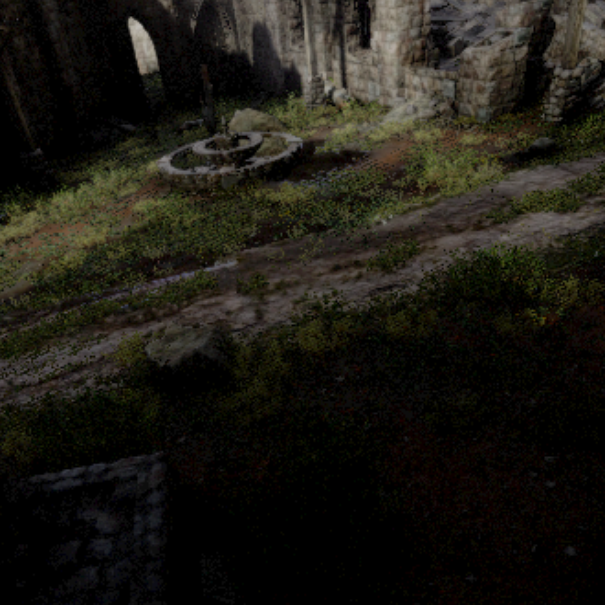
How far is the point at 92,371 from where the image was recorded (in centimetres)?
932

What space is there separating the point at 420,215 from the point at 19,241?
10085 mm

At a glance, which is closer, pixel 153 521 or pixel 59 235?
pixel 153 521

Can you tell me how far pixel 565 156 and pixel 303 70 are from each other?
17.2m

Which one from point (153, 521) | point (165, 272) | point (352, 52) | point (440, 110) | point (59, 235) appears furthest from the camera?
point (352, 52)

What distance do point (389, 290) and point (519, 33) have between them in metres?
11.0

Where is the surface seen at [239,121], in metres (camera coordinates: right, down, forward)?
(-2.19, -5.89, 21.26)

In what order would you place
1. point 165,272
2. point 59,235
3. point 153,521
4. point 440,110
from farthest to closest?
1. point 440,110
2. point 59,235
3. point 165,272
4. point 153,521

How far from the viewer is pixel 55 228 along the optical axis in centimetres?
1601

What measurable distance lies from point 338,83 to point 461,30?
7468mm

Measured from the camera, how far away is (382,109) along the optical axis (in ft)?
73.8

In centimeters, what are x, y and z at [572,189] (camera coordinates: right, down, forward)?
(554, -218, 1286)

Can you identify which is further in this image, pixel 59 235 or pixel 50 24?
pixel 50 24

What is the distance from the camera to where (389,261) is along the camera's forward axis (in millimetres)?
11374

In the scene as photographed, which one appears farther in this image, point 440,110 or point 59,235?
point 440,110

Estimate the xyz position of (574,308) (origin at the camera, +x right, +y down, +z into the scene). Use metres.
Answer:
(4.14, 0.17, 9.20)

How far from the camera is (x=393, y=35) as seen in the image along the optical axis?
21482mm

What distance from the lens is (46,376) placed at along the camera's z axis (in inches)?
361

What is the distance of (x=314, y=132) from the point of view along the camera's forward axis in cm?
2065

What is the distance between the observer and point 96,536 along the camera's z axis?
5447mm

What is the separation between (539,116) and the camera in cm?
1813

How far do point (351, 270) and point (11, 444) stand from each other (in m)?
6.51

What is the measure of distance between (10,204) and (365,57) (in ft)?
46.0
